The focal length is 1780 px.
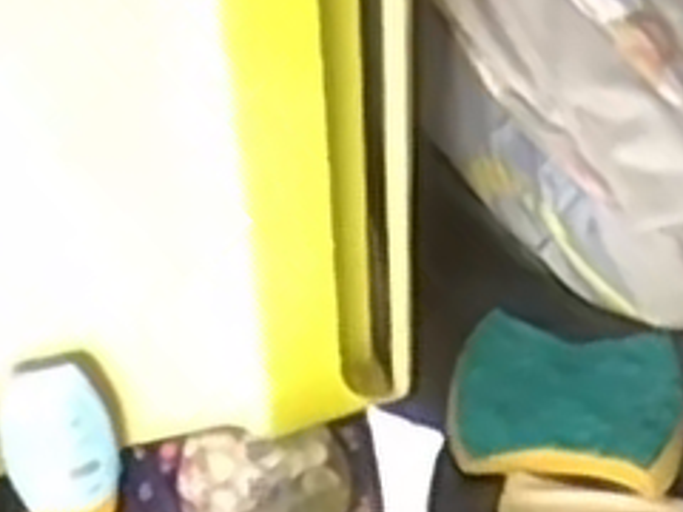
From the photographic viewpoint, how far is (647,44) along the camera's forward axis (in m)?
0.590

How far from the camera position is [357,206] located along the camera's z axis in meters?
0.677

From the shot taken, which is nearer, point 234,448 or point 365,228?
point 365,228

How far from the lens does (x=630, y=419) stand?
0.776 metres

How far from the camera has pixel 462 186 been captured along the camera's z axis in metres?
0.876

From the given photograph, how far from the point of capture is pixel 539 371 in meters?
0.801

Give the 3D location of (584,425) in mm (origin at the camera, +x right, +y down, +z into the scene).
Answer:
(107, 75, 778)

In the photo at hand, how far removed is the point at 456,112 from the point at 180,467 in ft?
0.704

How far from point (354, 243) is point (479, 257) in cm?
21.4

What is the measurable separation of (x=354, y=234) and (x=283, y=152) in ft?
0.223

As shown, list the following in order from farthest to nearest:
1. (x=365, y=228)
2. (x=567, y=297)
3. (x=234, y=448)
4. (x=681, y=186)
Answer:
(x=567, y=297), (x=234, y=448), (x=365, y=228), (x=681, y=186)

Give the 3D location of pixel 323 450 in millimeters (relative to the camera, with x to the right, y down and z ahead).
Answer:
(-8, 87, 795)

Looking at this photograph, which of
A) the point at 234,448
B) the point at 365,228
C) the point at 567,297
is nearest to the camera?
the point at 365,228

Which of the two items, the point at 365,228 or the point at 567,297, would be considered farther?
the point at 567,297

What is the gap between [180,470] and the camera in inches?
31.04

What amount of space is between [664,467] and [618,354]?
0.057 meters

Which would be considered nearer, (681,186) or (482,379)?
(681,186)

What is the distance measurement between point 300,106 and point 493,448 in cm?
23.7

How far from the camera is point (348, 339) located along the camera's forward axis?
0.739 meters

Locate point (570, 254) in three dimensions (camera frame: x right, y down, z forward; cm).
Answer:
(10.7, -0.1, 82.7)

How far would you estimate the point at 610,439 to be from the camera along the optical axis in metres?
0.776

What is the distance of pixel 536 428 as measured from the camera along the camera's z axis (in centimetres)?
78.3

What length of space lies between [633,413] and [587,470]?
32 mm
